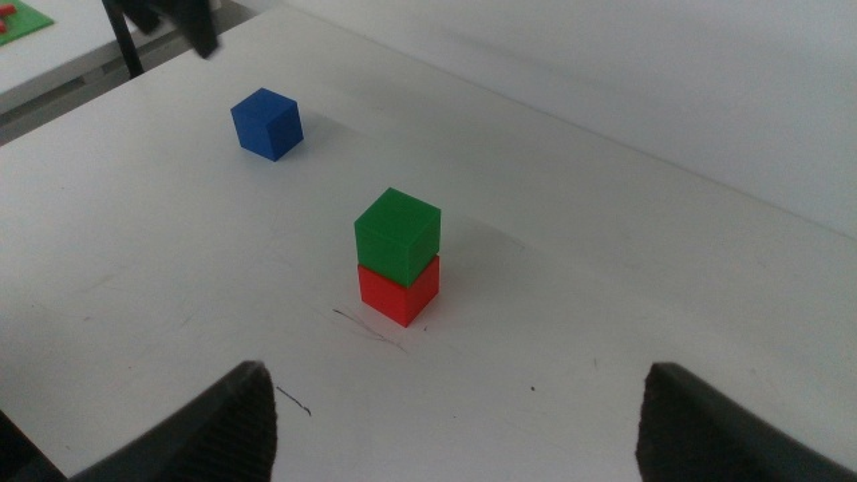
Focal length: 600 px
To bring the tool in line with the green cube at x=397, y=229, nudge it left.
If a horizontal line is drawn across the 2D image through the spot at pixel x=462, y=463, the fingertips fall above it.
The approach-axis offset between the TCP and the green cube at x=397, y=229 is 338 mm.
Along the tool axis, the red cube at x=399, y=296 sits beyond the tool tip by 358 mm.
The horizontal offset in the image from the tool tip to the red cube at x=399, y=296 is 30 mm to the left.
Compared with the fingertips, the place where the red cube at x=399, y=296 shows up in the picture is higher.
